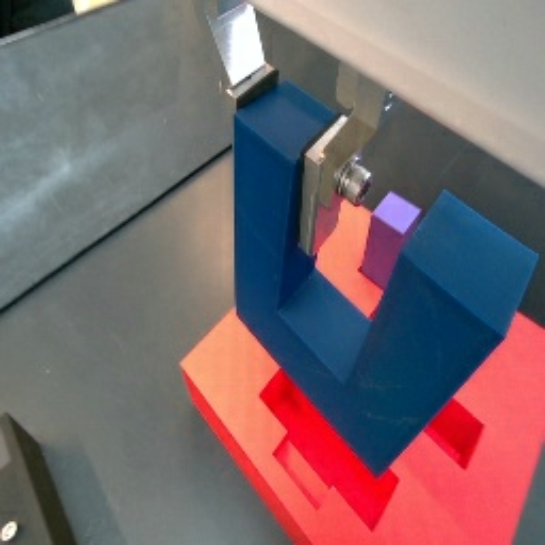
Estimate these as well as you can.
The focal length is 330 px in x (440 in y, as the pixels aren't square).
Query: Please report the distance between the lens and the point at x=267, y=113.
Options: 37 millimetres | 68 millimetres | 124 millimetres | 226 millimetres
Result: 124 millimetres
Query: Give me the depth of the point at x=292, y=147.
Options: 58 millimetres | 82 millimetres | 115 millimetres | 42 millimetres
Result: 115 millimetres
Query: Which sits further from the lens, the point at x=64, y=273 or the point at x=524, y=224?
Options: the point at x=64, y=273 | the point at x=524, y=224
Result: the point at x=64, y=273
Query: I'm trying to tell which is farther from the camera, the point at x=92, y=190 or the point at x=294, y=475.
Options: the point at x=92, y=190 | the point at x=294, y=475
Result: the point at x=92, y=190
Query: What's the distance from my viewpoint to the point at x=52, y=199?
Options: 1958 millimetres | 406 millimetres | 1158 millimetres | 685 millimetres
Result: 406 millimetres
